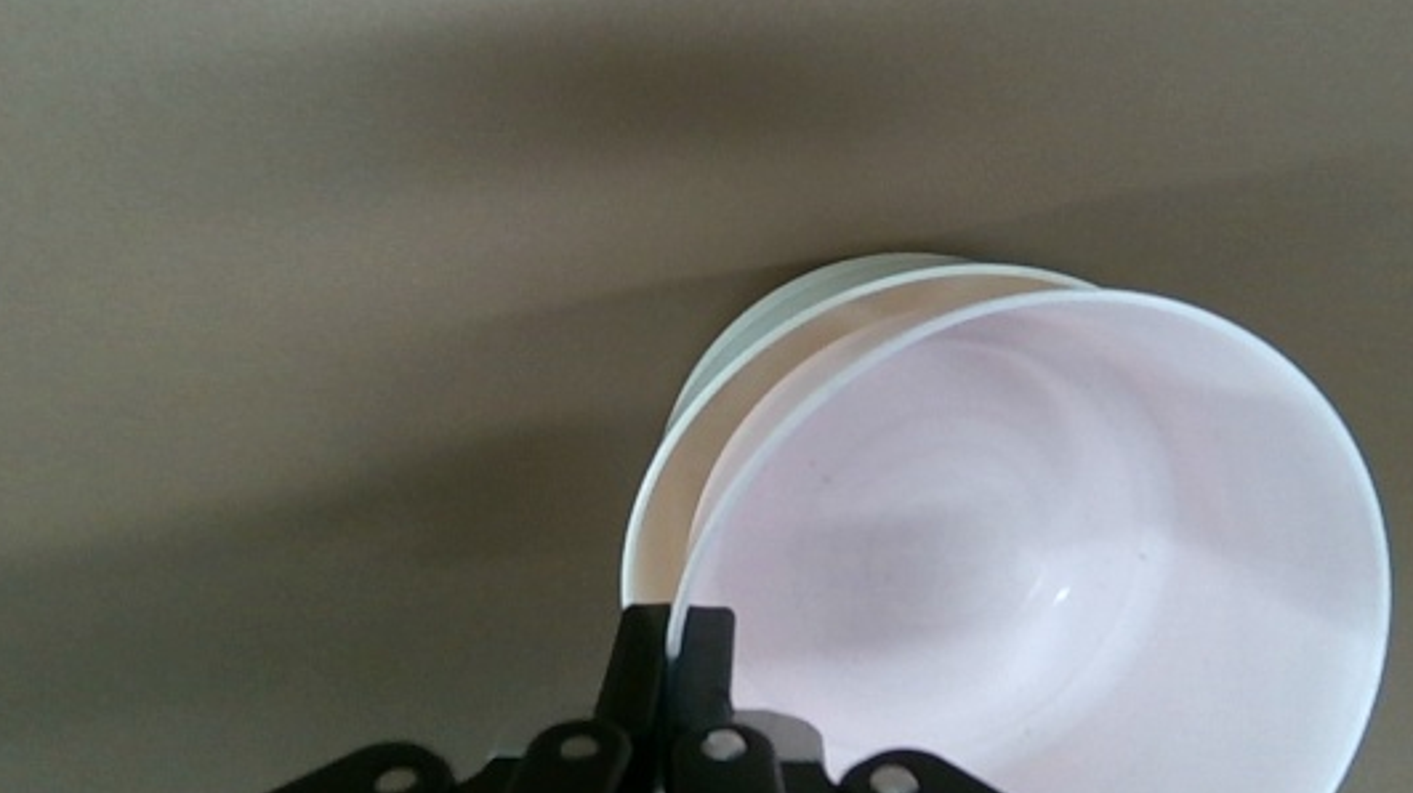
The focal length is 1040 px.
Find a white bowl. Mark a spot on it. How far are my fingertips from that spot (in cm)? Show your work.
Where the fingertips would meet: pixel (675, 667), depth ~ 16.4 cm
White bowl: pixel (1055, 544), depth ~ 21.4 cm
Forward = object depth - fingertip depth = 21.4 - 16.4 = 5.0 cm
Right of the fingertips ~ 7.6 cm
Down from the fingertips ~ -0.7 cm
Straight-line distance = sqrt(forward**2 + right**2 + down**2) = sqrt(5.0**2 + 7.6**2 + (-0.7)**2) = 9.1 cm
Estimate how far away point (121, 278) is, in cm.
18.8
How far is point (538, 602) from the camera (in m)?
0.23
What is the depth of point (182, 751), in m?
0.23
